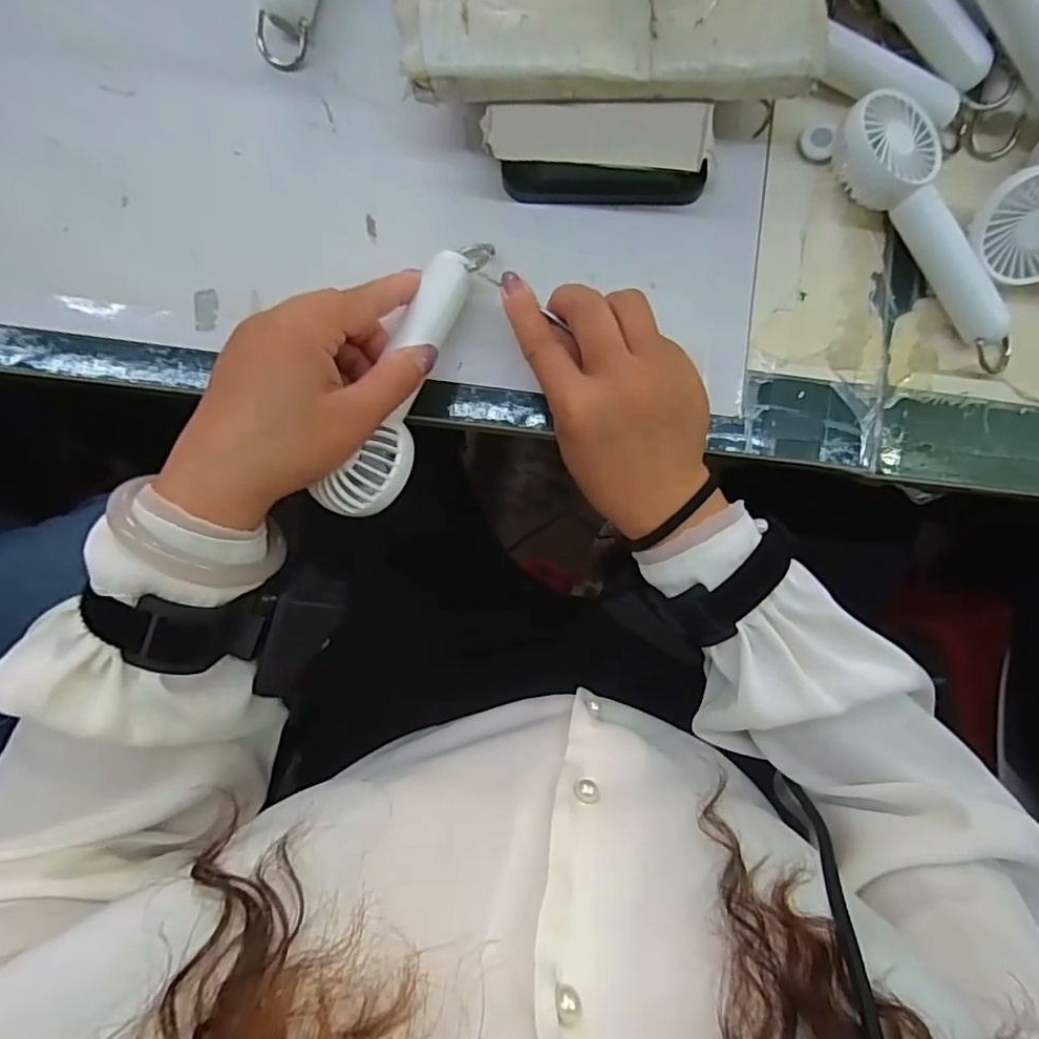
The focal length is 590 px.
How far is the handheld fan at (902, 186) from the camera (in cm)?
33.2
